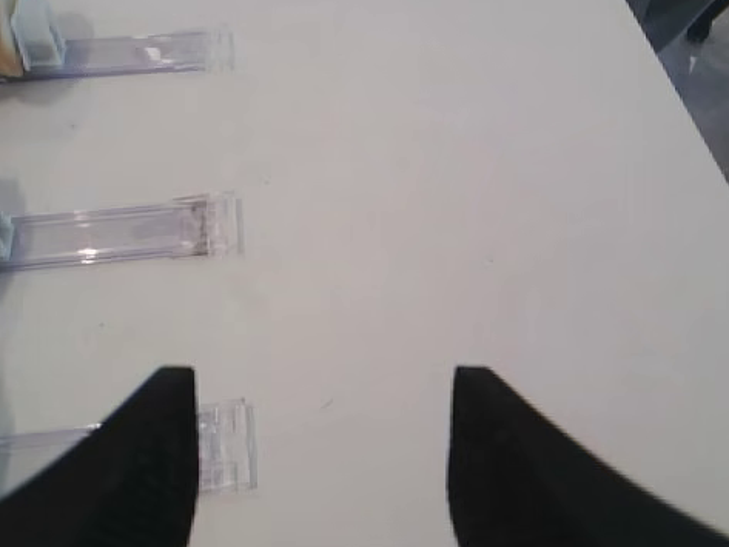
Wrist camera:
### How far is point (13, 100) located from point (379, 481) (m)? Roughly is fine.
0.28 meters

### What is the range offset of point (584, 324) behind point (379, 481) (m)? Roughly is fine.
0.05 meters

### At what distance from the camera does point (299, 0) appear (m)? Roughly is fine.
0.48 meters

### Roughly how far is point (16, 381) from point (299, 0) in the actual scene (m)? Roughly is fine.
0.30 meters

